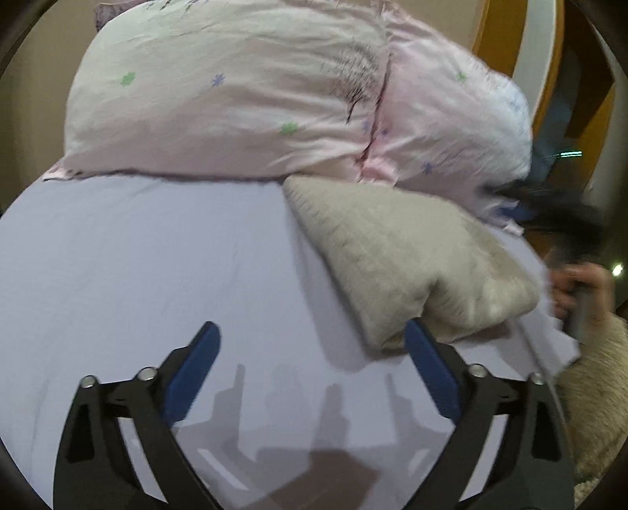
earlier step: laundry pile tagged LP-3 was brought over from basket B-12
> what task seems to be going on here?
someone seems to be using hand-held grippers to fold or handle a piece of fabric on a bed.
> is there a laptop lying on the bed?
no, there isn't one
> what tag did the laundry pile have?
the laundry pile was tagged LP-3.
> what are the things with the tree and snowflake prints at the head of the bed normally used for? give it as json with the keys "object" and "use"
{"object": "pillow", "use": "resting your head on while sleeping"}
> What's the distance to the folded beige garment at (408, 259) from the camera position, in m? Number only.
0.132
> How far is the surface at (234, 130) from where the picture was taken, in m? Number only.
0.257
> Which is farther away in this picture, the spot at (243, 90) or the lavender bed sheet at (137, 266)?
spot at (243, 90)
